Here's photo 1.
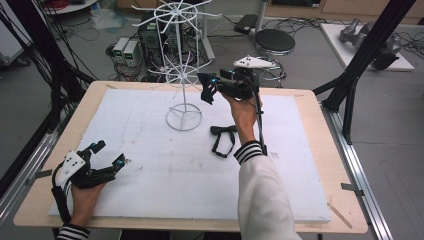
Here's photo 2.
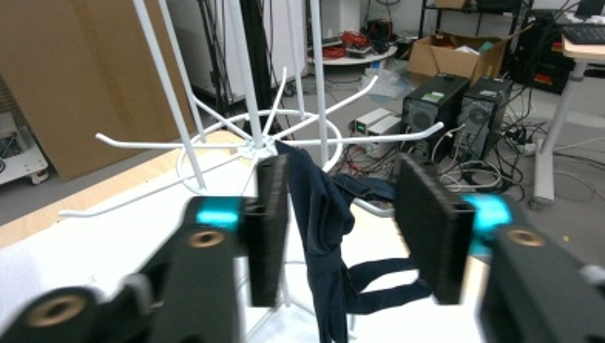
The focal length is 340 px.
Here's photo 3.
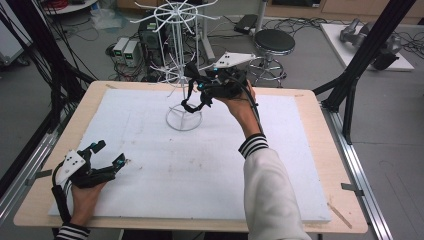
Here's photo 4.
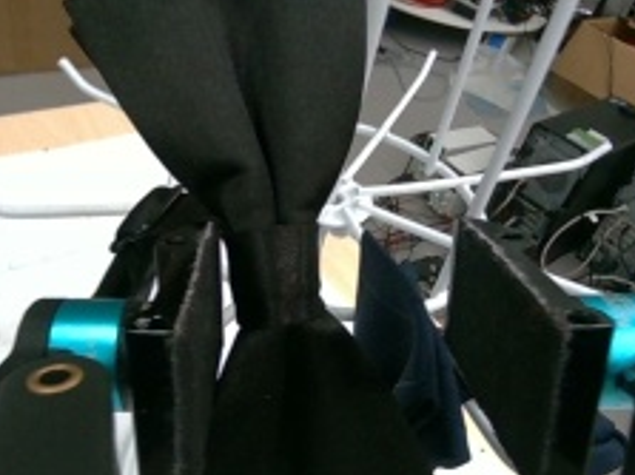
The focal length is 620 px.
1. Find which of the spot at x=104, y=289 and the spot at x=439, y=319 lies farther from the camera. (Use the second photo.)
the spot at x=104, y=289
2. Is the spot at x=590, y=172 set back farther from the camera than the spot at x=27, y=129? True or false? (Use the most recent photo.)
true
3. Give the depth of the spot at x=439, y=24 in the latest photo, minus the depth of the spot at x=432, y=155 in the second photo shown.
136 cm
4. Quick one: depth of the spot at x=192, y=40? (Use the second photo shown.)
roughly 214 cm
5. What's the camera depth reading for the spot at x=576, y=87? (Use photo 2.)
roughly 132 cm
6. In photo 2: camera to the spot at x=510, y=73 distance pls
roughly 236 cm
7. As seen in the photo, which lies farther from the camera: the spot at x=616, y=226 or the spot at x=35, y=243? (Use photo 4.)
the spot at x=616, y=226
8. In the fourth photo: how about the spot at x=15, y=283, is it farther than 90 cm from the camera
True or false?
false
